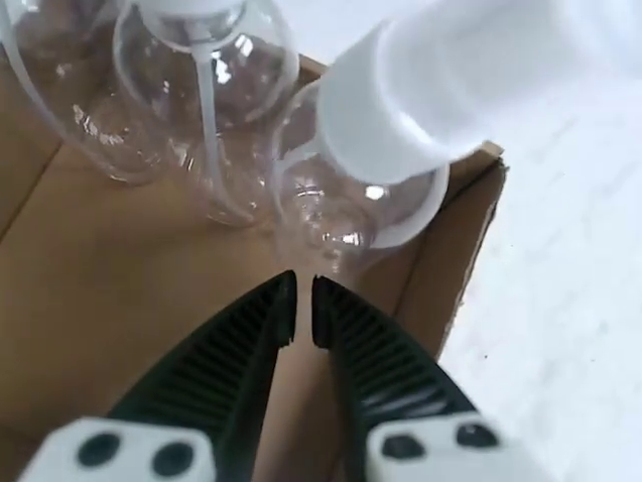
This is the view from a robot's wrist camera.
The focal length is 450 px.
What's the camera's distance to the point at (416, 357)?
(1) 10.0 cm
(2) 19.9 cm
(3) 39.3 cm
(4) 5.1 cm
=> 1
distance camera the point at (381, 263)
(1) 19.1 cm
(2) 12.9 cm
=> 1
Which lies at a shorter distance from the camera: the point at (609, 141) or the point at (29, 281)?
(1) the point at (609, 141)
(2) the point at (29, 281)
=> 2
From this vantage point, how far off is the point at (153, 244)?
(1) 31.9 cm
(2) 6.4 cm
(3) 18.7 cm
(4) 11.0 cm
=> 3
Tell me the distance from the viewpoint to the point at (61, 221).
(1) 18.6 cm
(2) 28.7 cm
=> 1
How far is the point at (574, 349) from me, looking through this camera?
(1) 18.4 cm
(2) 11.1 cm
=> 1
